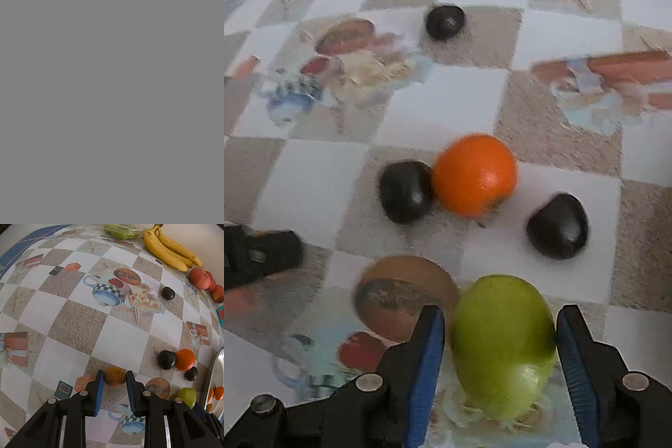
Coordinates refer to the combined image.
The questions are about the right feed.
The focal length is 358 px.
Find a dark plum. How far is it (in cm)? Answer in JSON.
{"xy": [405, 192], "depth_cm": 15.0}
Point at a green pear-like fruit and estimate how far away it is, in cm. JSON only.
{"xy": [502, 337], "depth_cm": 11.2}
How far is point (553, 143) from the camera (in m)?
0.17
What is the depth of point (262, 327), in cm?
15.2
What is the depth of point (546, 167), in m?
0.17
